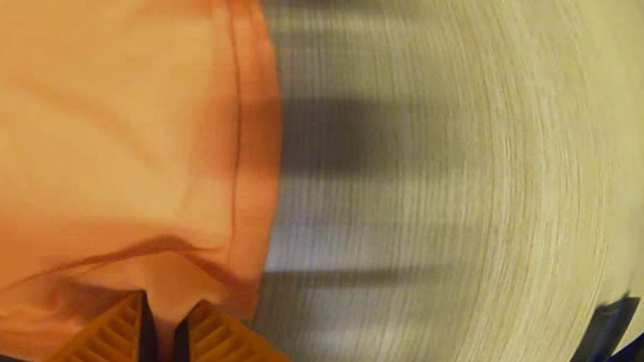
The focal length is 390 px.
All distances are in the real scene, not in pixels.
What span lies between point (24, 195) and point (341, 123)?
0.155 m

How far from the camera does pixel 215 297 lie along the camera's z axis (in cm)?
13.8

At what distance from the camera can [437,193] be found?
0.562 ft

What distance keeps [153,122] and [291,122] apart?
61mm

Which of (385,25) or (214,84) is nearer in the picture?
(214,84)

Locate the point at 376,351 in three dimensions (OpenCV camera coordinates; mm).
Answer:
(33, 87, 159)

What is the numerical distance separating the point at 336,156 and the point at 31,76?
0.527 feet

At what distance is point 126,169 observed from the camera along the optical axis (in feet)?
0.480

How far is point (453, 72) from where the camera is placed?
0.182 m

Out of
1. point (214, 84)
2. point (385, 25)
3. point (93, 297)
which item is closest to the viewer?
point (93, 297)

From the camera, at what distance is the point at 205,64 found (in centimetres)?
15.8

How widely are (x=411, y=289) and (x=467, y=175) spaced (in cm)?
6.3

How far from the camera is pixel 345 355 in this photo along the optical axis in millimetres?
157

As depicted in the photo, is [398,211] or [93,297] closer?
[93,297]

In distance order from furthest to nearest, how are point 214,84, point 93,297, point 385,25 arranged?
1. point 385,25
2. point 214,84
3. point 93,297

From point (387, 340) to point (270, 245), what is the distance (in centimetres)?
7.6

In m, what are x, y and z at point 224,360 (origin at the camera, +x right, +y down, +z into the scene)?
(-0.023, 0.061, 0.100)

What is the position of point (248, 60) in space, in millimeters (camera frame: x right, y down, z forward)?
(-31, -62, 162)

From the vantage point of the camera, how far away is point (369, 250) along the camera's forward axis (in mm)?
163

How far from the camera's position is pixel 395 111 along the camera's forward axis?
173 millimetres

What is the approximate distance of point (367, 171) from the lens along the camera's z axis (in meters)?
0.167

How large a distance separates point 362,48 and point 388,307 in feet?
0.438
